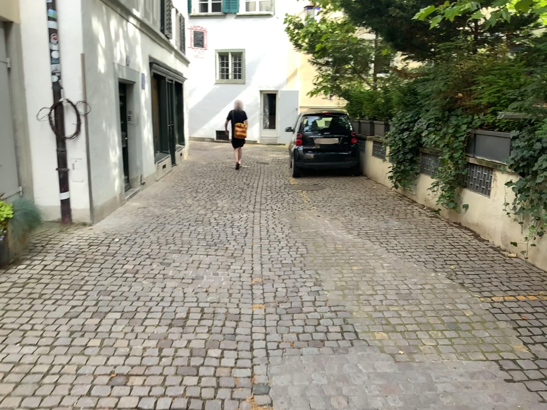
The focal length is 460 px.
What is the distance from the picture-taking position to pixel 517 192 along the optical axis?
174 inches

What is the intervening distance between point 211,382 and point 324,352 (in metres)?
0.75

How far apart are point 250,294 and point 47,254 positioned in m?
2.21

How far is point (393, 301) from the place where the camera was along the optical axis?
3.60 metres

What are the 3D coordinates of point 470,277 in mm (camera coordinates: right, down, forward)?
(1801, 649, 4098)

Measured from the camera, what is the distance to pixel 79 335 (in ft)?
9.81

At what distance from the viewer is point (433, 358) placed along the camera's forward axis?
277cm

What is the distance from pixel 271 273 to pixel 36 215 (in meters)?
2.34

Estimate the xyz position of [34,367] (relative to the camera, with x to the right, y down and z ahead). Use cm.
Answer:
(-134, 93, 261)

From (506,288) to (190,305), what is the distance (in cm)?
263

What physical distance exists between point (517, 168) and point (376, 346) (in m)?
2.61

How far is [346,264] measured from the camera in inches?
176

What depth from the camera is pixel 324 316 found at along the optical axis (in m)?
3.36

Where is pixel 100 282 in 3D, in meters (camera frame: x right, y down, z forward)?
(-1.44, 0.65, 3.90)

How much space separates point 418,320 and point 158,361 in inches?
71.6

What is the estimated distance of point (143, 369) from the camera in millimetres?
2623

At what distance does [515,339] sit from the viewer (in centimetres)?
300

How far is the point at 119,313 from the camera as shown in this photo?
3.32 meters
